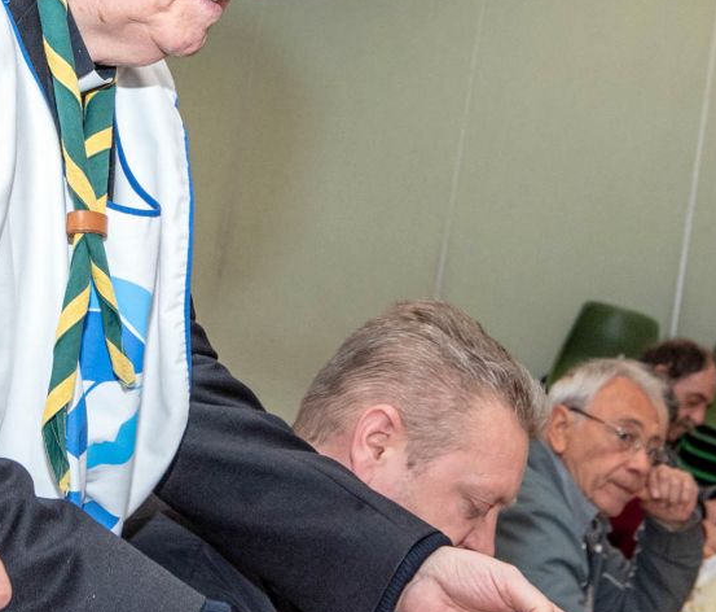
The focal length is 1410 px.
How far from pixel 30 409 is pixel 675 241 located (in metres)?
5.24

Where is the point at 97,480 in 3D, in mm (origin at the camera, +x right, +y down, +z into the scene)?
(-255, 171, 1372)

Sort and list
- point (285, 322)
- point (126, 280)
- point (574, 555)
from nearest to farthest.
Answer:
point (126, 280), point (574, 555), point (285, 322)

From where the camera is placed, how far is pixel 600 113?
624 cm

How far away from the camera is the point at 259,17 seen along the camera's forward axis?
6118mm

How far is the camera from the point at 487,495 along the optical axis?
6.05 ft

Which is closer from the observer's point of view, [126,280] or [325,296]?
[126,280]

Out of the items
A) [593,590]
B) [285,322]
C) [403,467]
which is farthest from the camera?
[285,322]

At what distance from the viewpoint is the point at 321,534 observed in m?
1.49

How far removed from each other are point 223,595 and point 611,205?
4915 millimetres

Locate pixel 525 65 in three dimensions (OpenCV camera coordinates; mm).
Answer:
(729, -1053, 6268)

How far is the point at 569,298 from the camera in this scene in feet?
20.4

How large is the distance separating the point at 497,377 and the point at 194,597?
89 cm

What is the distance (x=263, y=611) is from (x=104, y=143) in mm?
549

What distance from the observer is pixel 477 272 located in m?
6.25

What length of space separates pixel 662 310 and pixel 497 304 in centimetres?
70

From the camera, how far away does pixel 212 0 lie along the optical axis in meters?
1.34

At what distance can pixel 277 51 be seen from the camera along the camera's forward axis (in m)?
6.15

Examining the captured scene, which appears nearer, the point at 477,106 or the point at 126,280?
the point at 126,280

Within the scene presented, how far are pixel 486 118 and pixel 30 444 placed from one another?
5186 mm

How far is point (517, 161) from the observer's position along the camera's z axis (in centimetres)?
625

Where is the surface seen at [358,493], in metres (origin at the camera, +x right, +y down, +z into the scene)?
(0.00, 0.20, 1.52)

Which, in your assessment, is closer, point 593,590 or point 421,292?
point 593,590
